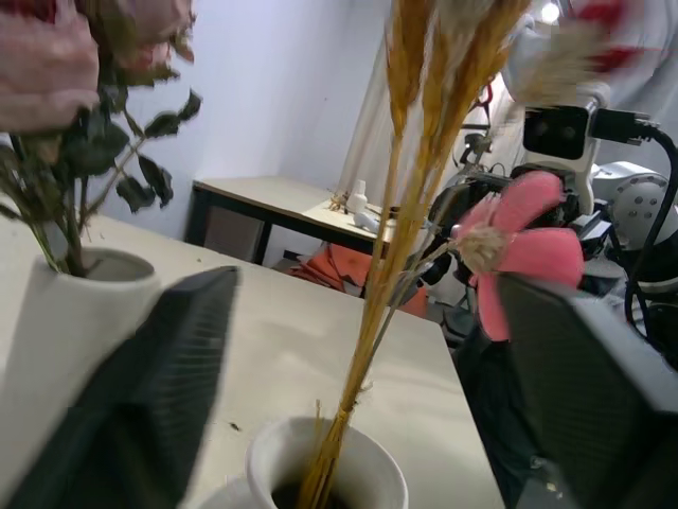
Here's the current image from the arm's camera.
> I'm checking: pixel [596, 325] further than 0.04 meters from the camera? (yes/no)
Yes
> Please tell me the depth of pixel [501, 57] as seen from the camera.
0.092 meters
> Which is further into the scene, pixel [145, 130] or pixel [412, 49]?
Pixel [145, 130]
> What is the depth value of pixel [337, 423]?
0.137 meters
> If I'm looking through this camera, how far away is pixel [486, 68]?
0.092 meters
